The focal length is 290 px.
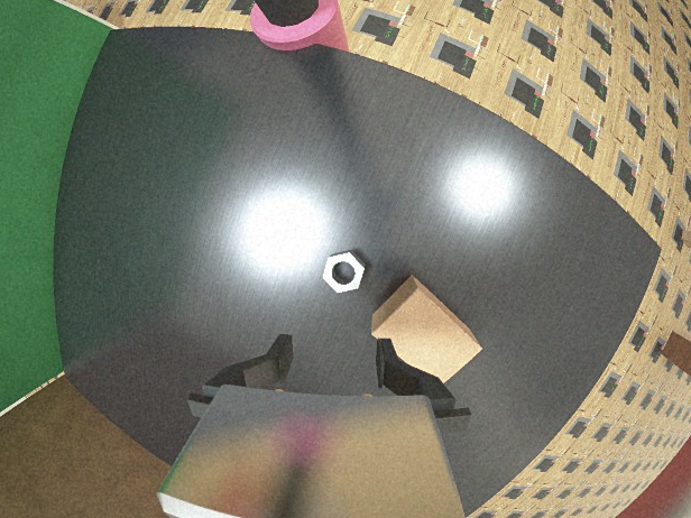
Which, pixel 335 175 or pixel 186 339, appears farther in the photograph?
pixel 186 339

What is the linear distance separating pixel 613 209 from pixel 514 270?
151mm

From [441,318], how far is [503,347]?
0.108 metres

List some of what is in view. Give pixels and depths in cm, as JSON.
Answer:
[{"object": "box", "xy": [424, 331], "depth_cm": 22.0}, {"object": "nut", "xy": [339, 281], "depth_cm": 25.4}]

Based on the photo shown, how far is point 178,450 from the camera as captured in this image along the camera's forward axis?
0.359 meters

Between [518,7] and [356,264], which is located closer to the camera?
[356,264]

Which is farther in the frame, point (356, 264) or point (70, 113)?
point (70, 113)

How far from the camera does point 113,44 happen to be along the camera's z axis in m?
0.237

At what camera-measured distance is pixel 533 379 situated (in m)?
0.263

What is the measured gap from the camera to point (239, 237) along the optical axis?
26.8 centimetres

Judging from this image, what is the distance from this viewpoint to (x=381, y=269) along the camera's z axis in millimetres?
259

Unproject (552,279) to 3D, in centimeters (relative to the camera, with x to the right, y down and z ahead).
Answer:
(21.2, 2.1, 24.0)

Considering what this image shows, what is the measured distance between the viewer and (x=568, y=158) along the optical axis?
884 millimetres

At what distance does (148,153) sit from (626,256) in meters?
0.573

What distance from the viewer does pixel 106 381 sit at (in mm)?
354

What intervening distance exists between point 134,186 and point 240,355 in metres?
0.241

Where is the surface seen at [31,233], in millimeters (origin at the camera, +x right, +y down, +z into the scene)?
(-534, -44, 275)

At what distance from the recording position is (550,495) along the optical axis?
4.091 feet
